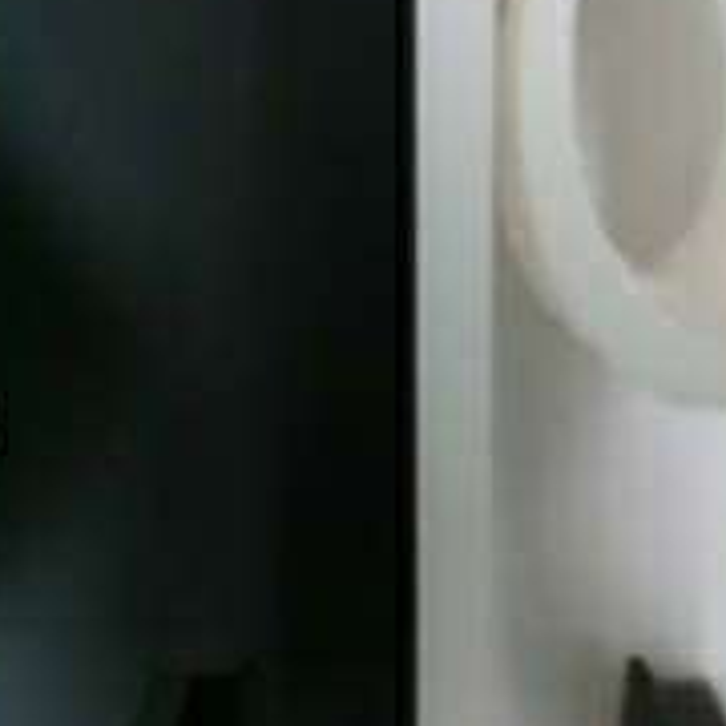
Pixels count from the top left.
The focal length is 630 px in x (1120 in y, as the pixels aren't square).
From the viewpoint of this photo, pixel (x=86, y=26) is 89 mm away.
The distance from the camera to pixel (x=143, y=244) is 91 mm.
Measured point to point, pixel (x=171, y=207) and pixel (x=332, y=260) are 23 mm apart.
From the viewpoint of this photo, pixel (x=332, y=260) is 89 mm away.
